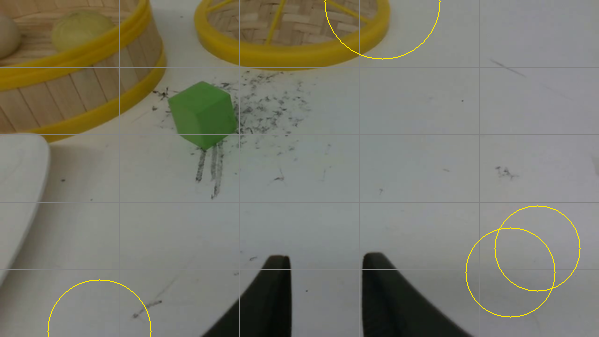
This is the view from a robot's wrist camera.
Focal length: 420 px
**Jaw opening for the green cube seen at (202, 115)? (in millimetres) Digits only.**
52

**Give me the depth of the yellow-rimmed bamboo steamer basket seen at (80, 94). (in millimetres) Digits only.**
336

